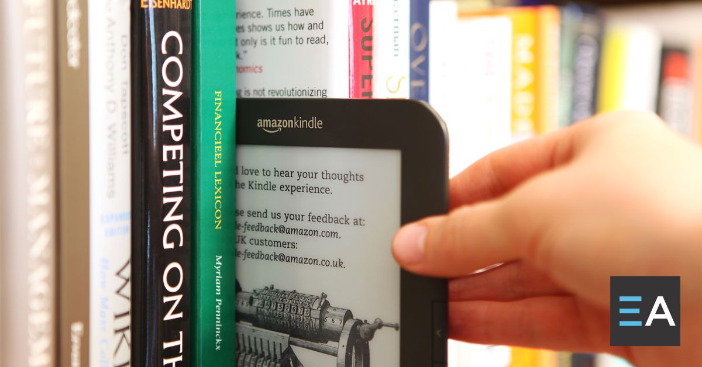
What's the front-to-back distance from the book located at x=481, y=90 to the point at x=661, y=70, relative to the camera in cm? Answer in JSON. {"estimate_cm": 22.3}
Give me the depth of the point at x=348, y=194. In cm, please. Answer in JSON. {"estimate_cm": 44.3}
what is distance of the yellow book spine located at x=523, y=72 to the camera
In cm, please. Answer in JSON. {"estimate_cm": 62.1}
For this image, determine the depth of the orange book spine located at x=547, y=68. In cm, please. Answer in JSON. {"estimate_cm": 62.5}
